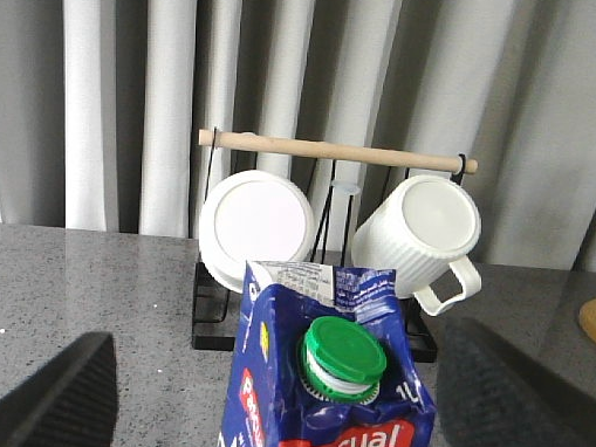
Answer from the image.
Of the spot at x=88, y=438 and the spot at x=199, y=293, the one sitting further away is the spot at x=199, y=293.
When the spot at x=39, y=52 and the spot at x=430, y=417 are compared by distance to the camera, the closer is the spot at x=430, y=417.
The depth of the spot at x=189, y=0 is 0.58 m.
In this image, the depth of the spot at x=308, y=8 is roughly 0.59 m.
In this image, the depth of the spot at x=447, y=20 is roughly 0.63 m.
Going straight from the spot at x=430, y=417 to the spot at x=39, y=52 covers 0.59 m.
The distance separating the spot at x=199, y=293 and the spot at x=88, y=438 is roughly 0.48 m.
